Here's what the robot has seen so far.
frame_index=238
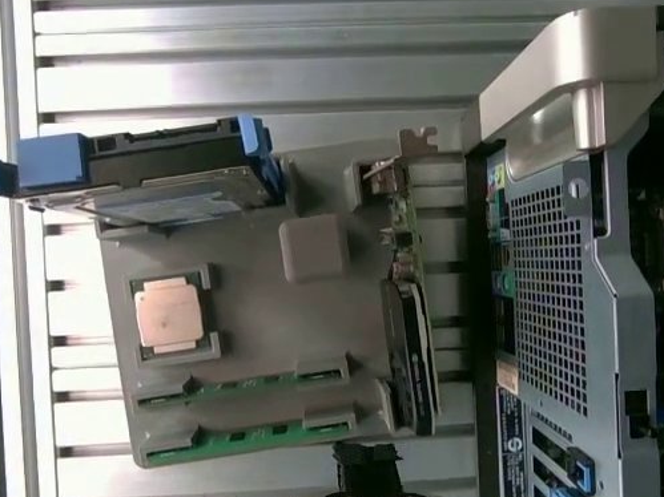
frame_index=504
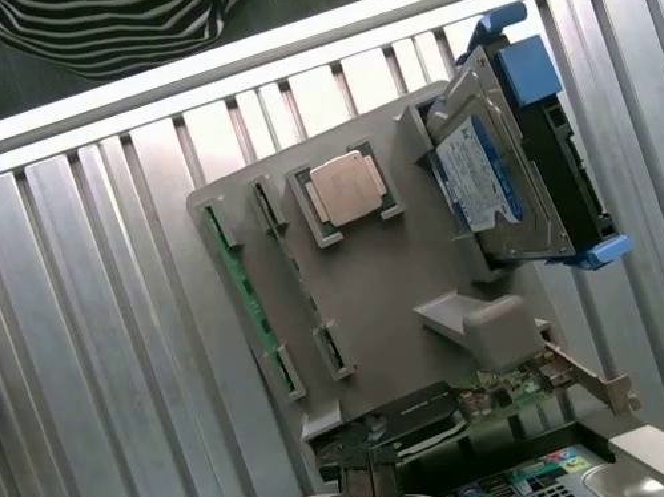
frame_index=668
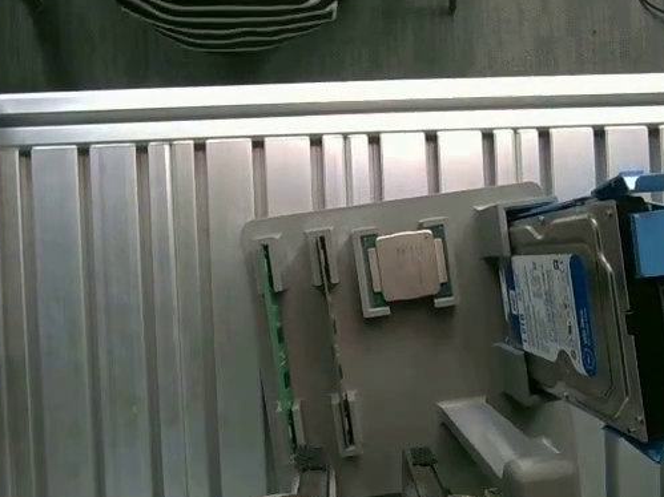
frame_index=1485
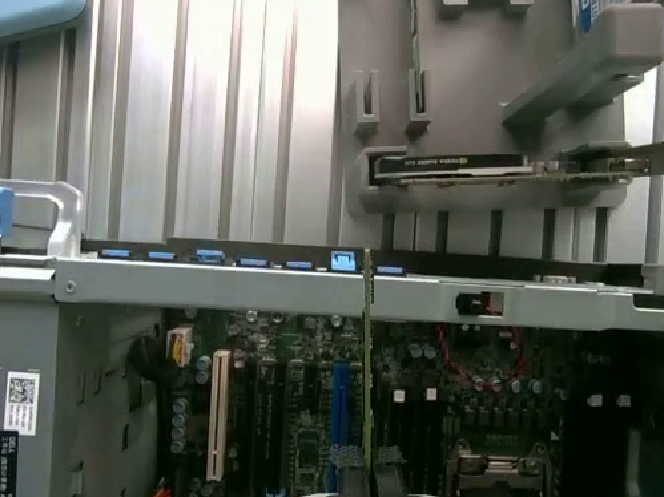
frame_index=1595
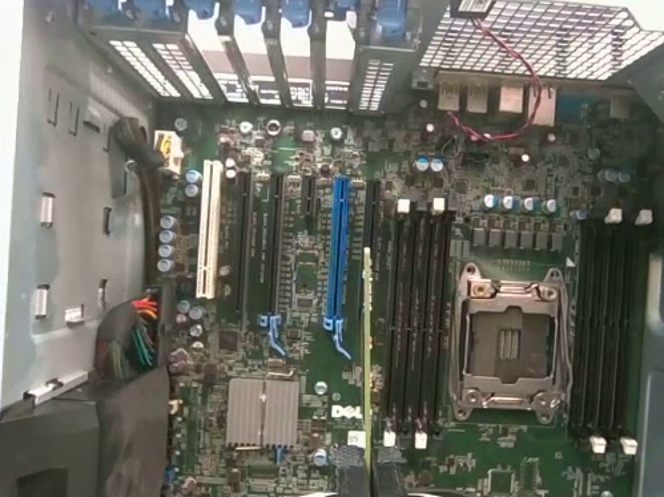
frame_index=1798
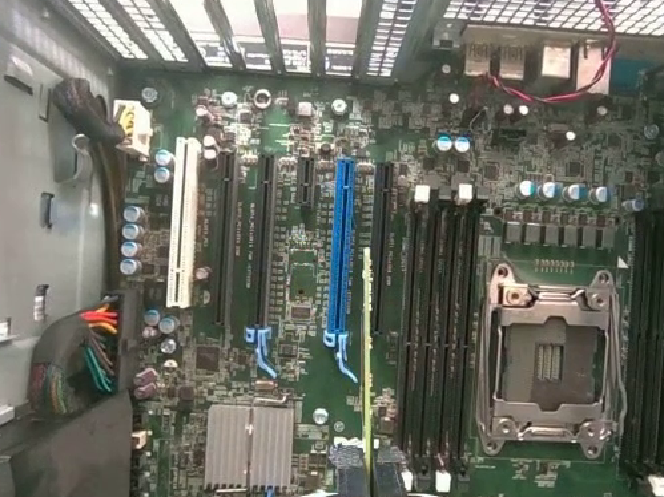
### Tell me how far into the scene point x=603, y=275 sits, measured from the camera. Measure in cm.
28.2

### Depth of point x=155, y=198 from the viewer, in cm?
27.8

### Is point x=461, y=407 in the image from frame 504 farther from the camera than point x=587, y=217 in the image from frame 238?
yes

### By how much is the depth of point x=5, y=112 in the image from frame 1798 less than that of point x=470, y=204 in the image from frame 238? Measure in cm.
17.6

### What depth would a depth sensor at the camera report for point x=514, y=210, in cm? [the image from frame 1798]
28.2

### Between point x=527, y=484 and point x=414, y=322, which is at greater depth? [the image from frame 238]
point x=527, y=484

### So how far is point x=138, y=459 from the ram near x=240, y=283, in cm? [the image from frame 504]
15.2

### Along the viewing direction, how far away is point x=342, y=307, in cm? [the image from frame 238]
36.9

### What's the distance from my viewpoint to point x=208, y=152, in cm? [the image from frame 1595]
34.2

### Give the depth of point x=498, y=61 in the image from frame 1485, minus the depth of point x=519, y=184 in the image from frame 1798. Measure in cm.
10.1

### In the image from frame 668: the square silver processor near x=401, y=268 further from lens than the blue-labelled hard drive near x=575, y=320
yes

